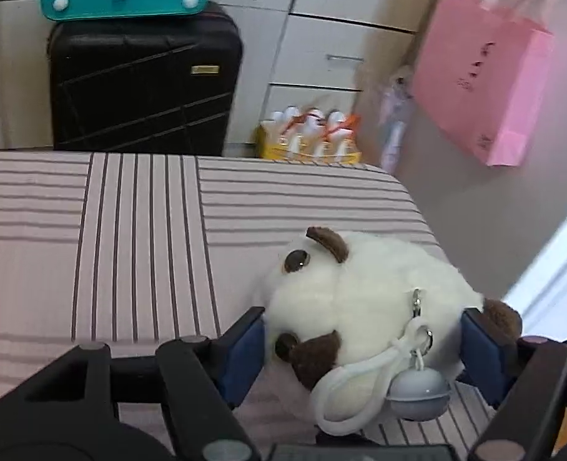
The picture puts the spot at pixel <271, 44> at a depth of 39.9 inches.
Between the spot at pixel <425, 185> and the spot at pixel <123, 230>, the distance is 36.0 inches.
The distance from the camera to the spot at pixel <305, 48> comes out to 41.0 inches.
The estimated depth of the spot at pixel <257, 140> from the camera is 46.9 inches.
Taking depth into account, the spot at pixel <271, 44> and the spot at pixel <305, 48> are 3.4 inches apart.
